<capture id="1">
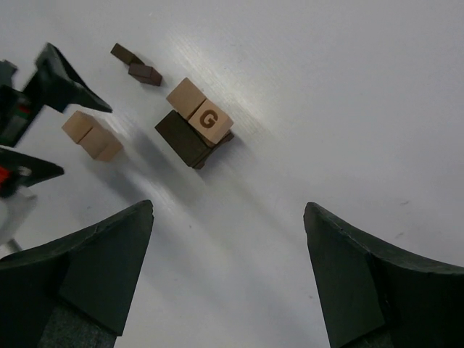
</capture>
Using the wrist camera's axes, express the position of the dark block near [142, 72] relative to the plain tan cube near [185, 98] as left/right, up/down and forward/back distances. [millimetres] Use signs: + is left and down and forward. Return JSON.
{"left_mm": 61, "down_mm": -44, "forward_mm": 53}
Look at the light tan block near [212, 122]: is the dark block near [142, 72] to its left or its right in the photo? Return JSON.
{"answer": "left"}
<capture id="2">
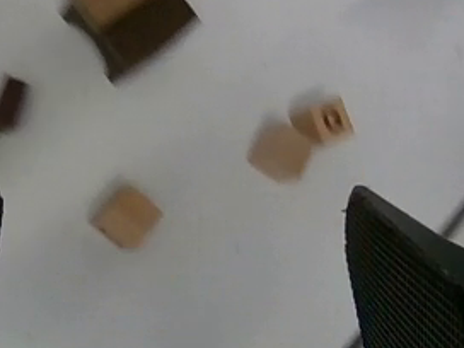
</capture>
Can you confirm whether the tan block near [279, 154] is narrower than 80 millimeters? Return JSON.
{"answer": true}
